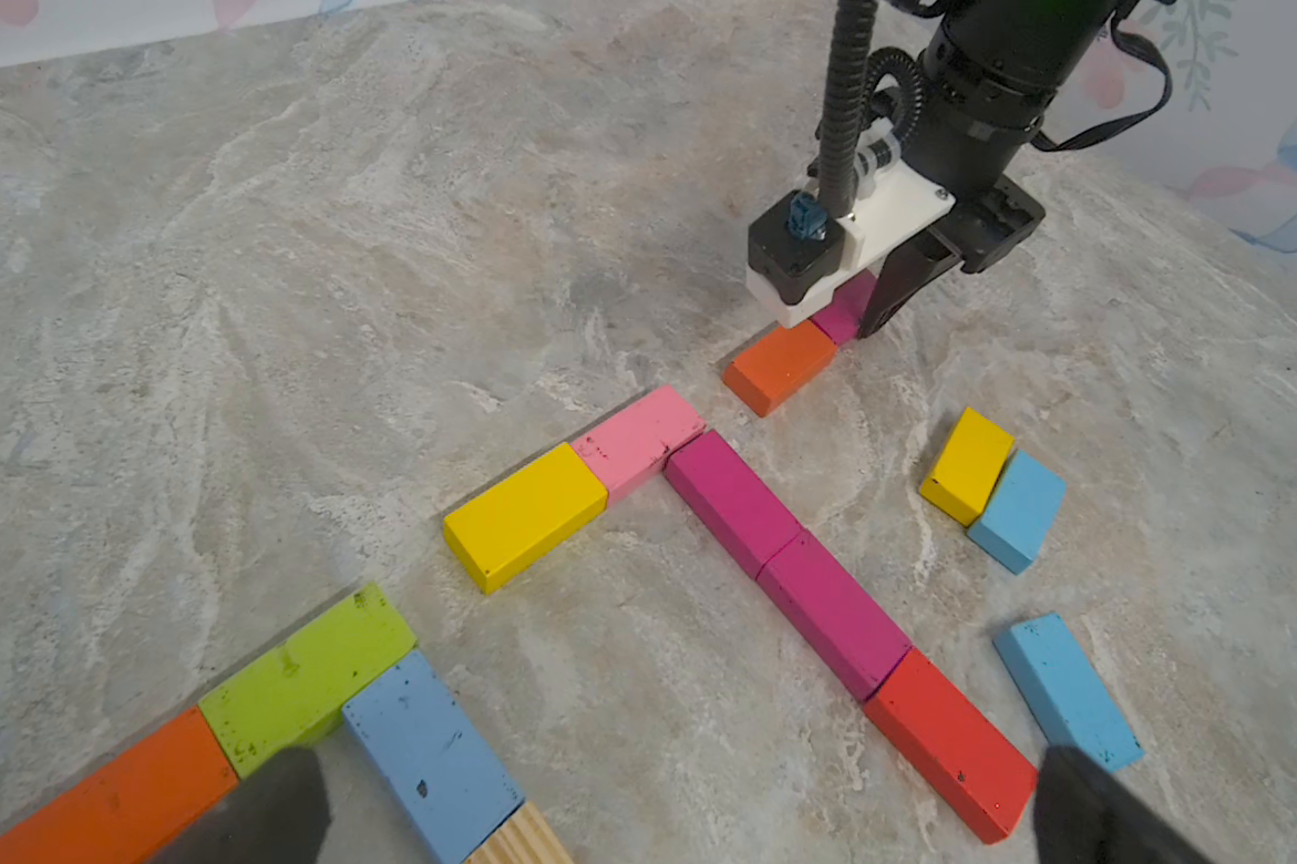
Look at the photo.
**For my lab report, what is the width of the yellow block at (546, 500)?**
3.3 centimeters

